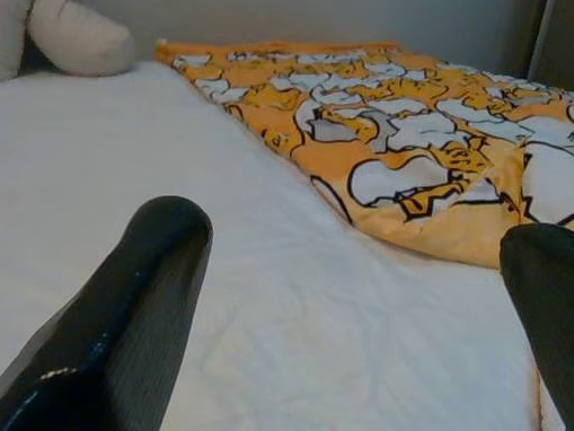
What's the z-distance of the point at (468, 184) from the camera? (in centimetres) 49.6
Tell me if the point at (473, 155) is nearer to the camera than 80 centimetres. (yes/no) yes
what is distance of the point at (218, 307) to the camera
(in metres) 0.379
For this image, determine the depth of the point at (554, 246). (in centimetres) 8.4
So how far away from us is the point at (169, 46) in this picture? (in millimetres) 1135
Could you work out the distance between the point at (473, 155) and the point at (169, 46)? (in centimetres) 81.9
